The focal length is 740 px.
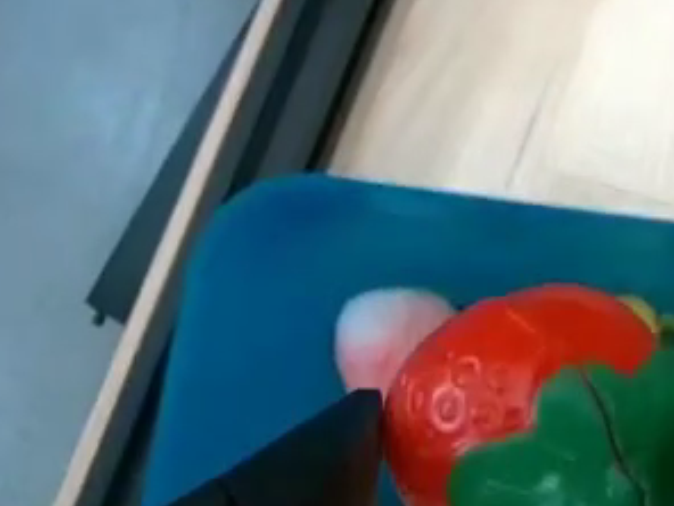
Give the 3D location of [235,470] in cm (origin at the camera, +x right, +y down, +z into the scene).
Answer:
(-1.0, 2.2, 7.8)

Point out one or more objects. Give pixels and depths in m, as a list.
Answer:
- red strawberry (527,456): 0.088 m

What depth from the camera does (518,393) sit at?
0.089 m

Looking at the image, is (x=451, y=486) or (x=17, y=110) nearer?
(x=451, y=486)

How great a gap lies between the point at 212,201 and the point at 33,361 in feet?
3.755

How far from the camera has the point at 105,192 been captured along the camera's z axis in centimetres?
125.3

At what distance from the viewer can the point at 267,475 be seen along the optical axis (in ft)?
0.254

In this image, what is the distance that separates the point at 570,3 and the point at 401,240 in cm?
10.0

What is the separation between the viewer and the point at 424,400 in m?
0.095

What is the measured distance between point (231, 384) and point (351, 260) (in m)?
0.030

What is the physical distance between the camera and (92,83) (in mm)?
1303

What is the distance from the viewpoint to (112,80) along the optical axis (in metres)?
1.291

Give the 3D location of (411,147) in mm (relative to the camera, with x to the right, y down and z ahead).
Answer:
(20, -27, 194)

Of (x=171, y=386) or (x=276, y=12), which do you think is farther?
(x=276, y=12)

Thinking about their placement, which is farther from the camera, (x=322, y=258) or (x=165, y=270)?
(x=165, y=270)

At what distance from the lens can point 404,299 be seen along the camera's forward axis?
0.425 feet

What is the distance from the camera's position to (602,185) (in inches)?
6.93

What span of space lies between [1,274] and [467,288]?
127.6 cm
